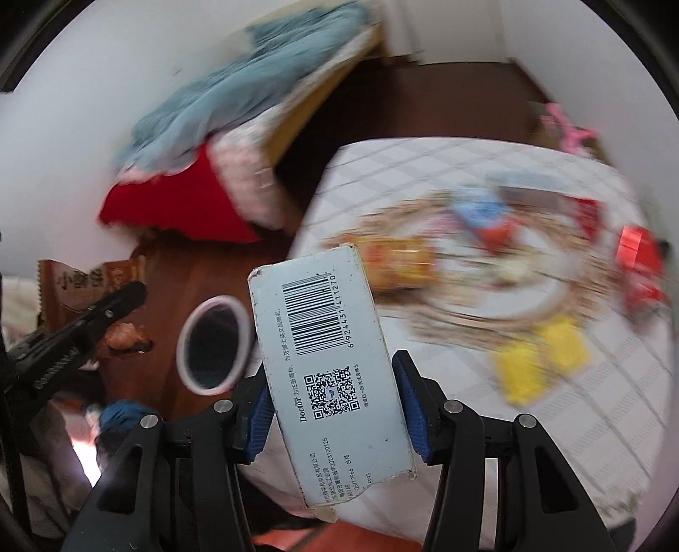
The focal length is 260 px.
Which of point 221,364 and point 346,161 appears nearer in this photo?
point 346,161

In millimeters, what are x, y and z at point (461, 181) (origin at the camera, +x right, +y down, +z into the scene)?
(177, -152, 321)

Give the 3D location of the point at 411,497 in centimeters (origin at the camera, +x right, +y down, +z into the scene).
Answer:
(7.0, 19.7, 18.2)

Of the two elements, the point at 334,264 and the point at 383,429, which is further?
the point at 334,264

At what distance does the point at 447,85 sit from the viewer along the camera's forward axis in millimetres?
1234

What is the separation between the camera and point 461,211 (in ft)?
0.875

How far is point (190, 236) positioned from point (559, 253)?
4.320ft

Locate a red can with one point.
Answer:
(641,263)

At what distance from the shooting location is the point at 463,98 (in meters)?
1.114

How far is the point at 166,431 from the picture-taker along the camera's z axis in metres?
0.063

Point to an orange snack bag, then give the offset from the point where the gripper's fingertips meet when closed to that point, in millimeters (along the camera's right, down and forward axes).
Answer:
(399, 260), offset (66, -67, 149)

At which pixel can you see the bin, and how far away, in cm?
[212,344], 68.8 cm

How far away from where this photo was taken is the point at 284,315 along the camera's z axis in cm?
10.4

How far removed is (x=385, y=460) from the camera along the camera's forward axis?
85mm

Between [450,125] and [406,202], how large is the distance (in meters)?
1.071

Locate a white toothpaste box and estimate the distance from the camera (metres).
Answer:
[327, 353], 0.099 metres

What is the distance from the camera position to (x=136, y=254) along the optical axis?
1540mm

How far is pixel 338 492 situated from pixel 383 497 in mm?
168

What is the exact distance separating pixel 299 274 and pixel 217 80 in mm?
2132

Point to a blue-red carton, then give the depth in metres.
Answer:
(484, 216), 0.250 metres

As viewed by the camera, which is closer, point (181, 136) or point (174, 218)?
point (181, 136)

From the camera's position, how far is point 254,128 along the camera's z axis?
0.595m
